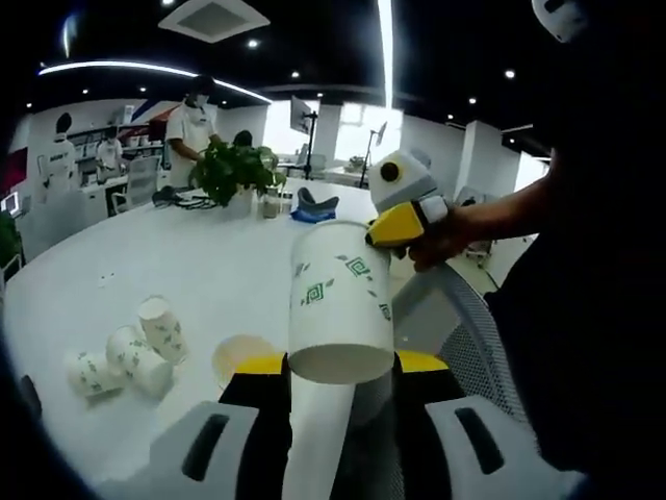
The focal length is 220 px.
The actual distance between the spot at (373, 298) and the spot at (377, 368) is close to 0.037 meters.
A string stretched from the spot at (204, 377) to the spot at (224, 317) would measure 0.129 meters.
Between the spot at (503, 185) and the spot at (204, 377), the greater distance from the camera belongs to the spot at (503, 185).
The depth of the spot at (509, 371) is 0.128 meters.
